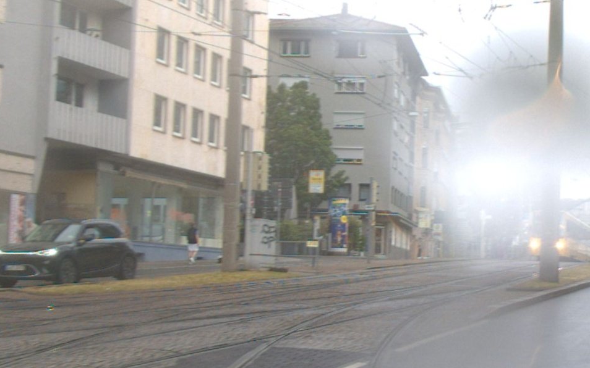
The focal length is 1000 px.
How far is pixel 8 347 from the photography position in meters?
11.9

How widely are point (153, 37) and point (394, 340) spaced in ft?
104

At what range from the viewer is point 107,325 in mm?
14831

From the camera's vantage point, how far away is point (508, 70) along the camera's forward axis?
88.5 feet

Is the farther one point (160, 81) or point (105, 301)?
point (160, 81)

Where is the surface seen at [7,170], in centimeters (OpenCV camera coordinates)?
(-983, -43, 3595)

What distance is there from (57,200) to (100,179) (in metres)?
1.97

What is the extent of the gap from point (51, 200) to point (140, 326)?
91.8ft

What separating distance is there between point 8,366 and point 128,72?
1246 inches

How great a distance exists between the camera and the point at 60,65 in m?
39.1

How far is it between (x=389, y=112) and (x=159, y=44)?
122ft

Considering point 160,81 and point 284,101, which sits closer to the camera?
point 160,81

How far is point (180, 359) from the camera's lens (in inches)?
436

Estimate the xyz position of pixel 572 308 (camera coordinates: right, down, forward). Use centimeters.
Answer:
(547, 235, 1927)

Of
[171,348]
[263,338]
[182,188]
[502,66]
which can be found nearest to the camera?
[171,348]

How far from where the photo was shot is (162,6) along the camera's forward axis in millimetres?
43658

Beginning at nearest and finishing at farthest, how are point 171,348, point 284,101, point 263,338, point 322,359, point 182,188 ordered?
point 322,359, point 171,348, point 263,338, point 182,188, point 284,101

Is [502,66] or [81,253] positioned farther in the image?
[502,66]

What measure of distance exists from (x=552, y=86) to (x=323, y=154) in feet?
155

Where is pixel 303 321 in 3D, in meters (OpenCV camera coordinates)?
(0.13, 2.01, 15.33)

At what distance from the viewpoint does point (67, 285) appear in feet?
75.8

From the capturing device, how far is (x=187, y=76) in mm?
45490

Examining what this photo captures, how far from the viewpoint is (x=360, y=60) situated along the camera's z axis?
260 ft
